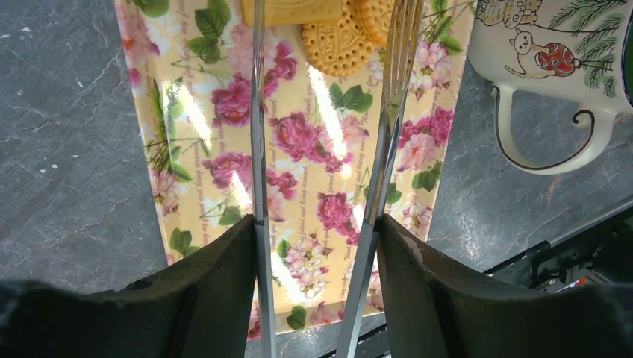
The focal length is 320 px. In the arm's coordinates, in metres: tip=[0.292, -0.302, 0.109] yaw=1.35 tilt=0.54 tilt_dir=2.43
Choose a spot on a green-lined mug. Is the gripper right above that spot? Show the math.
Green-lined mug: pixel (550, 48)
Spot straight below the gripper: (283, 156)
Gap right in the image ~ 0.138 m
Gap up in the image ~ 0.072 m
Image right, in the arm's axes = (cos(yaw), sin(yaw)) = (cos(1.35), sin(1.35)) = (0.219, 0.976)
Image up, in the arm's axes = (-sin(yaw), cos(yaw)) = (-0.976, 0.219)
Move = gap right * image right + gap up * image up = 0.138 * (0.219, 0.976) + 0.072 * (-0.976, 0.219) = (-0.040, 0.150) m
New position = tip + move = (0.292, -0.302) + (-0.040, 0.150) = (0.252, -0.152) m
Length of the move = sqrt((-0.040)**2 + 0.150**2) = 0.155 m
Lined up (within 0.02 m)? 0.155 >= 0.02, so no
